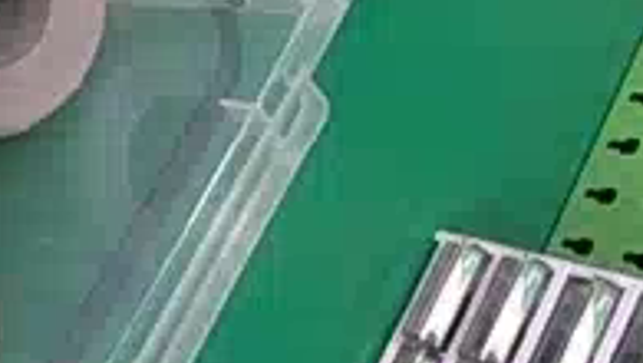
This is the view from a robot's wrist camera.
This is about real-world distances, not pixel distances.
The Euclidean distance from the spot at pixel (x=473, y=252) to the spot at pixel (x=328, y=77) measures 161 millimetres.
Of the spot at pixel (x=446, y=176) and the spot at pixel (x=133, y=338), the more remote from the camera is the spot at pixel (x=446, y=176).
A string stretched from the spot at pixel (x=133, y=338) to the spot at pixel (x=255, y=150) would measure 64 millimetres.
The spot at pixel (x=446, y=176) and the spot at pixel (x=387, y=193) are 64 millimetres apart.
